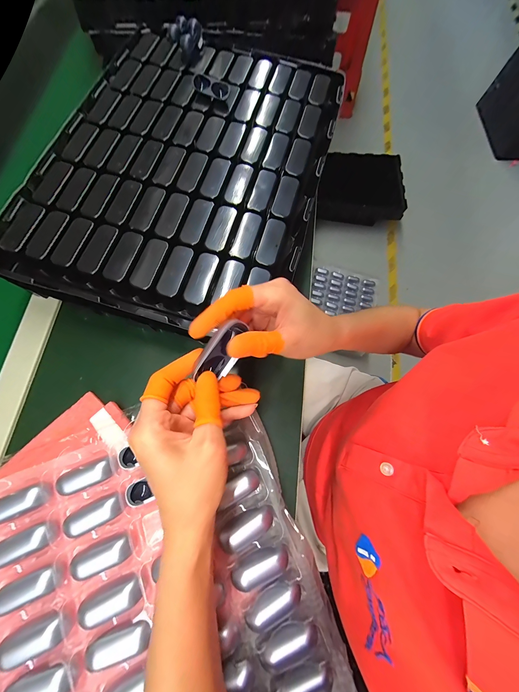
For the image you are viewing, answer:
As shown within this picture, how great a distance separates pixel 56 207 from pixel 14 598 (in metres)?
0.404

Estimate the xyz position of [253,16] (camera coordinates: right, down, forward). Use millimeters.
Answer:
(-13, -597, 468)

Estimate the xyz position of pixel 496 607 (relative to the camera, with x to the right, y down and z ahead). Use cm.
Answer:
(12.0, 13.4, 12.8)

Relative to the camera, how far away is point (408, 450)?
23.7 cm

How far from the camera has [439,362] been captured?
10.24 inches

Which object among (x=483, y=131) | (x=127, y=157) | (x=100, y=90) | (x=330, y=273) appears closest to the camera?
(x=127, y=157)

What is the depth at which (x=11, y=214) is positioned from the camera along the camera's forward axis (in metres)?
0.296

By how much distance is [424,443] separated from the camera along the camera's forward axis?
0.233m

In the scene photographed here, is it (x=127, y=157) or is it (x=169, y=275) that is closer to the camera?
(x=169, y=275)

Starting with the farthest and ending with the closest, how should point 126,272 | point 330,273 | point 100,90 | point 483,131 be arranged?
point 483,131, point 330,273, point 100,90, point 126,272

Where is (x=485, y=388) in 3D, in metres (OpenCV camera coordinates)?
(0.196, 0.038, 0.225)

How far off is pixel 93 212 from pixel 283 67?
38.7cm

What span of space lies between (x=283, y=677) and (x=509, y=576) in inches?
9.56

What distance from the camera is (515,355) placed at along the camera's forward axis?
212mm

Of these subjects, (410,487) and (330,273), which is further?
(330,273)

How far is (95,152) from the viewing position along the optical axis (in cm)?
32.2

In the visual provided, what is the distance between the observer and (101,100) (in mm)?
359

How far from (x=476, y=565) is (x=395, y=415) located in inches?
5.38

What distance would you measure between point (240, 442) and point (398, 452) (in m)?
0.159

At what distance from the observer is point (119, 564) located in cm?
23.2

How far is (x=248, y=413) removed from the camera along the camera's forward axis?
8.30 inches

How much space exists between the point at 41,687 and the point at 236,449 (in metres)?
0.244

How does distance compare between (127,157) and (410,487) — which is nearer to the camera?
(410,487)
